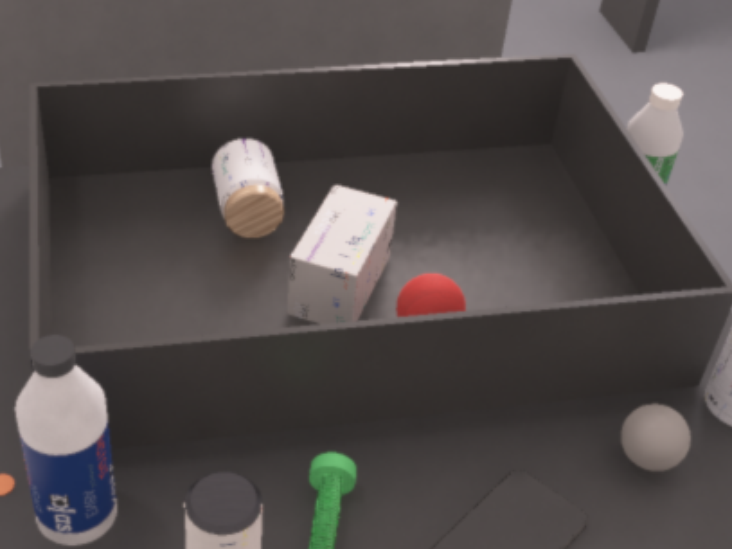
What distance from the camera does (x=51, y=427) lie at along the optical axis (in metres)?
0.780

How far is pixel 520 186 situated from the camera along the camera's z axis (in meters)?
1.274

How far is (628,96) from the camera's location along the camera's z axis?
2.645 meters

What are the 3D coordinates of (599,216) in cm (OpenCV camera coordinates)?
(25.3, -6.2, 122.8)

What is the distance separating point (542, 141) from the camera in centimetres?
133.8

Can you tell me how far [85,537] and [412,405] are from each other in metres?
0.306

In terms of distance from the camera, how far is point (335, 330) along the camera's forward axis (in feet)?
2.977

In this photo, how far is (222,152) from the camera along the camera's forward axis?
1.181 metres

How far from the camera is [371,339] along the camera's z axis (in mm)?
924

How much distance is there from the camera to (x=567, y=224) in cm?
122.9

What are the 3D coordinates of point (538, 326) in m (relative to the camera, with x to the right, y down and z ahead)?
(0.146, 0.045, 0.959)

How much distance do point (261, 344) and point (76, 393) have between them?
17.1 cm

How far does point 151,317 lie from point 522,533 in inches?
15.93
